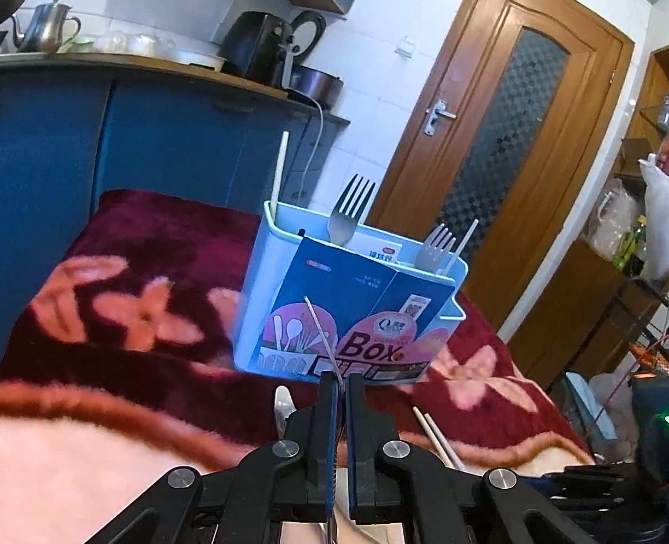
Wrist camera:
quick q: the surface at (266, 151) farther from cam than the surface at (582, 202)? (yes/no)
Answer: No
Please identify which of the surface at (509, 308) and the surface at (449, 95) is nearest the camera. Reply in plain English.
Answer: Should be the surface at (449, 95).
Let me know whether the surface at (407, 7) is farther from the camera than 1.9ft. (yes/no)
Answer: Yes
Distance of the surface at (509, 308) relative to the surface at (449, 95)? Reply in plain English.
Answer: Roughly 3.5ft in a straight line.
Give an estimate of the distance between the surface at (266, 151) and the surface at (385, 15). Reply in plain English.
Answer: It's about 3.3ft.
How far is the surface at (385, 15) from where the picture was taken? Reply in plain English.
Answer: Estimated at 4.1ft.
Distance of the surface at (514, 320) from the lens? Reply in plain English.
Answer: It's about 5.0ft away.
